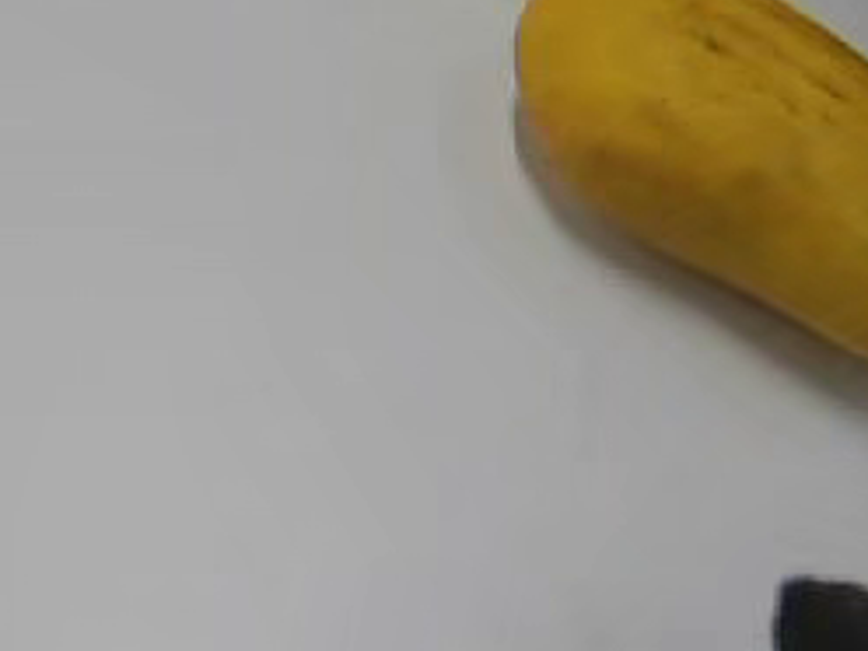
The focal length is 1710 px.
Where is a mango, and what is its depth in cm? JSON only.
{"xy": [750, 152], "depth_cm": 35.3}
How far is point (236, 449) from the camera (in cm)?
37.1
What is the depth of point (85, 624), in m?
0.348
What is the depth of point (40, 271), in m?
0.406
